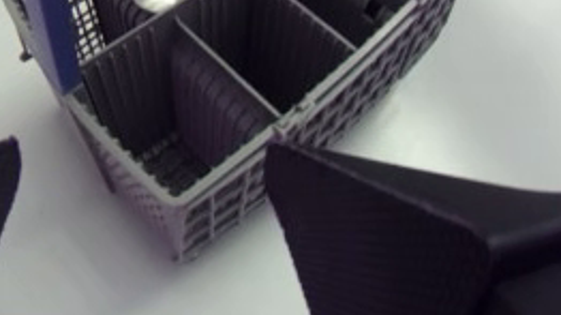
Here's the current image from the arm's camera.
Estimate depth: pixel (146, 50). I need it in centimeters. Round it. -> 21 centimeters
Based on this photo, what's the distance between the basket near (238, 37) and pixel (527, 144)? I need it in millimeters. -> 236 millimeters
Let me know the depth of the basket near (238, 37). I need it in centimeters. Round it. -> 26 centimeters
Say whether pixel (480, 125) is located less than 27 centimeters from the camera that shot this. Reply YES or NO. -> NO
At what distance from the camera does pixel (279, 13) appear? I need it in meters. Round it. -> 0.24 meters
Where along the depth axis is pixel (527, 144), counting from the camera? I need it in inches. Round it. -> 13 inches
